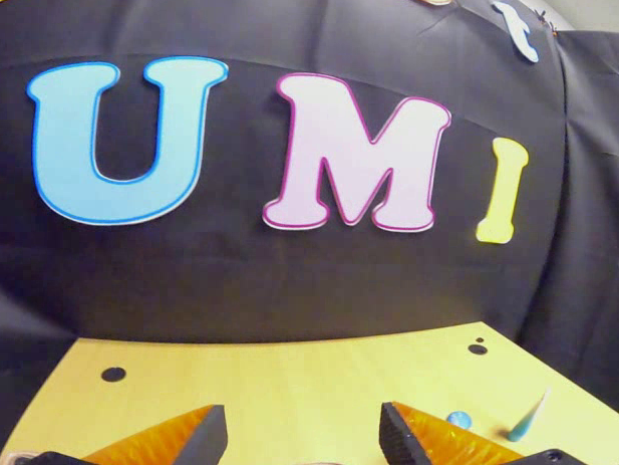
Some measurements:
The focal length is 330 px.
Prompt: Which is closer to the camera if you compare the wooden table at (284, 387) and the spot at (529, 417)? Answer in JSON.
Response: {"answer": "spot at (529, 417)"}

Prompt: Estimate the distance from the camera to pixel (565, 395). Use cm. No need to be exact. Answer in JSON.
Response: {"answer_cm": 48}

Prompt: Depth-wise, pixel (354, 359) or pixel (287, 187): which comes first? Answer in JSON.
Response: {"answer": "pixel (287, 187)"}

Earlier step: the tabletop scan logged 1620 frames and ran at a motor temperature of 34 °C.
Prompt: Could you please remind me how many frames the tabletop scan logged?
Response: The tabletop scan logged 1620 frames.

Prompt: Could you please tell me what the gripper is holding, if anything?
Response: Nothing

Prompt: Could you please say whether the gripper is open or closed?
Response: The gripper is open, with a clear gap between its two fingers.

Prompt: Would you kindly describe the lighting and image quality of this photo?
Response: Brightly lit, slightly soft and grainy

